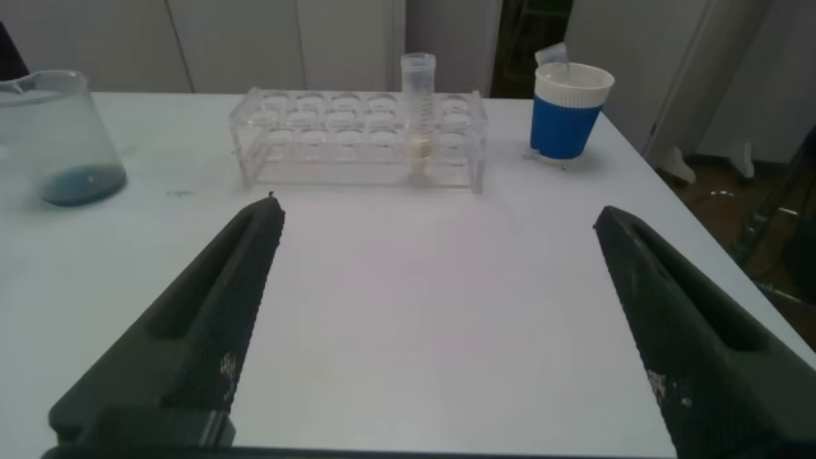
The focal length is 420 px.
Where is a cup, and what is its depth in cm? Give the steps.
Pixel: (574, 84)
Edge pixels: (568, 162), (576, 64)
Apparent size = sqrt((576 - 568)^2 + (162 - 64)^2) = 98 px
True size ≈ 10.3 cm
Distance from the camera = focal length * true size / apparent size = 420 * 10.3 / 98 = 44.1 cm
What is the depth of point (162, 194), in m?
0.408
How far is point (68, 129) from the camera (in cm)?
35.1
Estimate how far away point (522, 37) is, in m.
2.626
